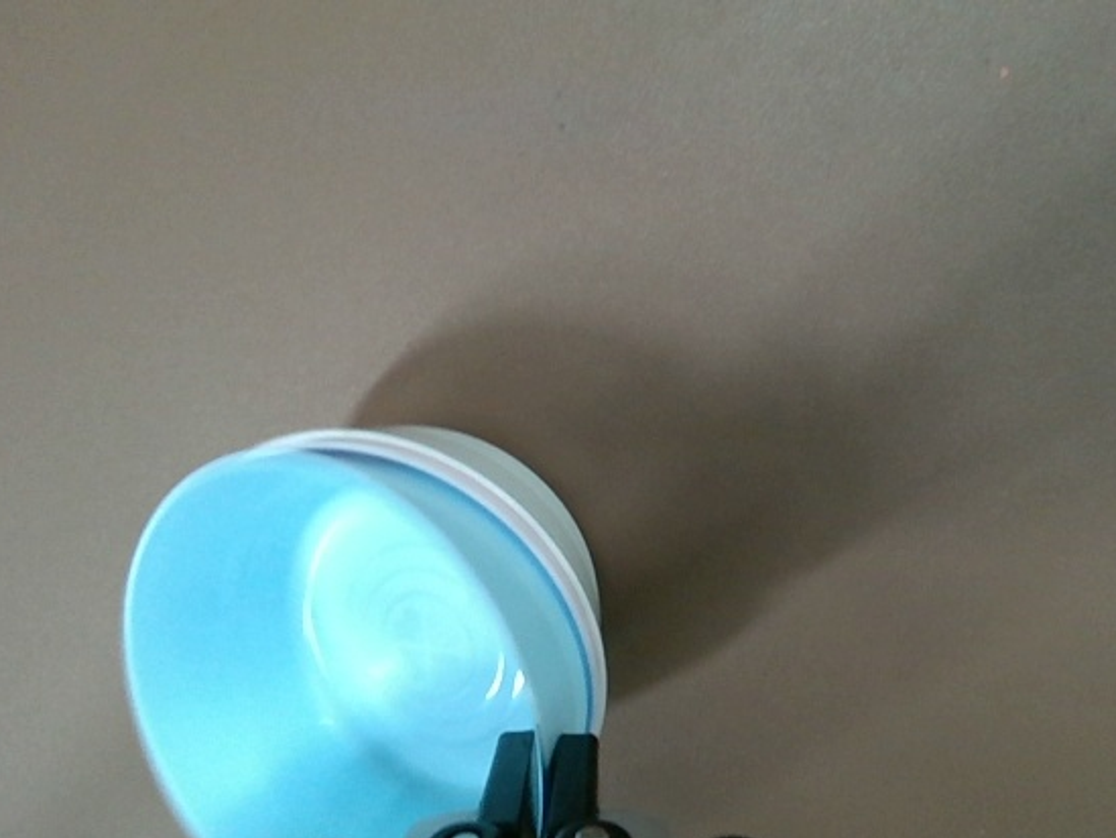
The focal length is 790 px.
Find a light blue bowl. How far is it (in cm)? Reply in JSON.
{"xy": [354, 605], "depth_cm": 21.0}
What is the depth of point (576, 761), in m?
0.146
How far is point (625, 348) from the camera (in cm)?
20.5
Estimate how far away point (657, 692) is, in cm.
23.2
